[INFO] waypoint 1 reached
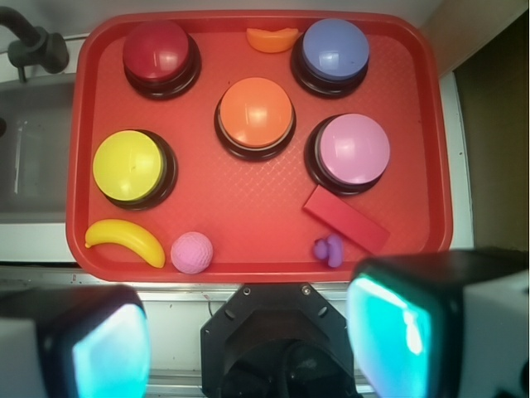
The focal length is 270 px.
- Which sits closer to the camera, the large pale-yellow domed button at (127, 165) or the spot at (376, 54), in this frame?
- The large pale-yellow domed button at (127, 165).
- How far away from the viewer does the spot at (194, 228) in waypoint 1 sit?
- 29.1 cm.
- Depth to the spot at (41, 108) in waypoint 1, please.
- 30.7 cm.
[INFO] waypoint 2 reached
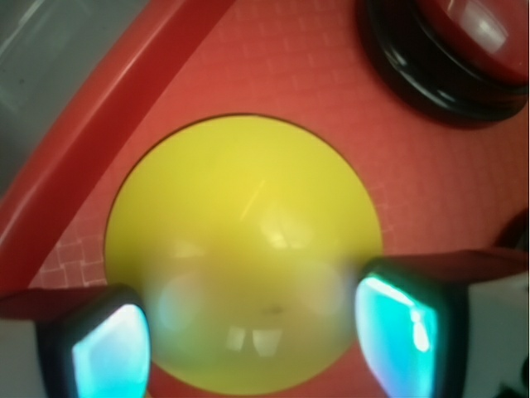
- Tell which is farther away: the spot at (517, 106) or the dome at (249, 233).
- The spot at (517, 106).
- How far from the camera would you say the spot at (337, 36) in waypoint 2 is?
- 10.8 cm.
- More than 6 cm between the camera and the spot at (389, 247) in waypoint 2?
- Yep.
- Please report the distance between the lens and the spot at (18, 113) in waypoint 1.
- 30.6 cm.
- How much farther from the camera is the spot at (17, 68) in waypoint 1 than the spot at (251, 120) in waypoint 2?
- 24.0 cm.
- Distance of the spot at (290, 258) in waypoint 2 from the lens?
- 6.3 cm.
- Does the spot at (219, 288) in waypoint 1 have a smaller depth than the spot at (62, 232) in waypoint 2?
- Nope.
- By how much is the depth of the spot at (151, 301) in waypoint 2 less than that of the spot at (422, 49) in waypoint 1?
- 23.4 cm.
